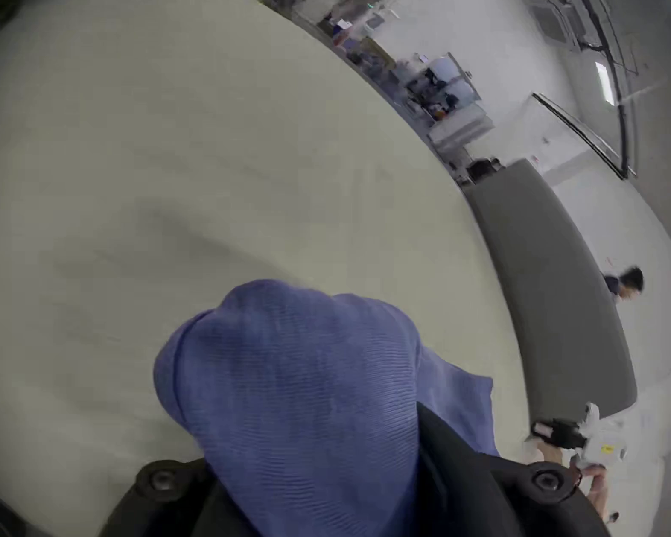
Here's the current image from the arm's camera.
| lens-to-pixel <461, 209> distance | 101.2cm |
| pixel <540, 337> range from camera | 75.8cm |
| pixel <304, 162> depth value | 29.9cm |
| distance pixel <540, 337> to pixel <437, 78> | 720.5cm |
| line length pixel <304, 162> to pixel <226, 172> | 12.1cm |
